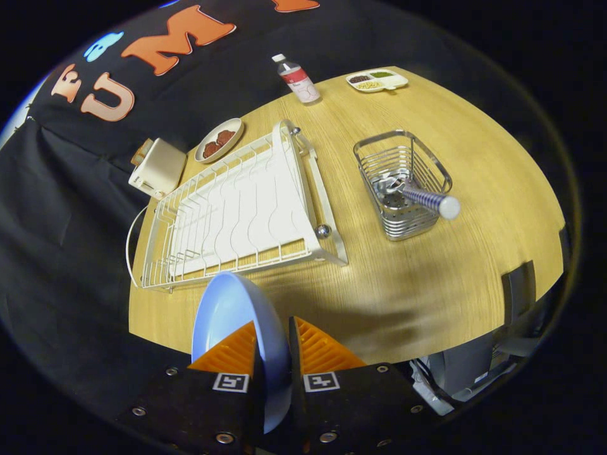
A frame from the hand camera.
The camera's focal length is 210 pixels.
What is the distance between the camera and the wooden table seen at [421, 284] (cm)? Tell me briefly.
In this image, the depth of the wooden table seen at [421, 284] is roughly 20.4 cm.
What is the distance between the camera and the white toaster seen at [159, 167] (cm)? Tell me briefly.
In this image, the depth of the white toaster seen at [159, 167] is roughly 49.5 cm.
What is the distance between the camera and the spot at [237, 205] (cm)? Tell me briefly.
In this image, the depth of the spot at [237, 205] is roughly 38.1 cm.
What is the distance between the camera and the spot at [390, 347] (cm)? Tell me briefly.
In this image, the depth of the spot at [390, 347] is roughly 18.5 cm.
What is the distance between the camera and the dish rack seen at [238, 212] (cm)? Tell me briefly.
In this image, the depth of the dish rack seen at [238, 212] is roughly 37.3 cm.
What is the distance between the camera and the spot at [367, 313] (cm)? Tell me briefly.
In this image, the depth of the spot at [367, 313] is roughly 21.7 cm.
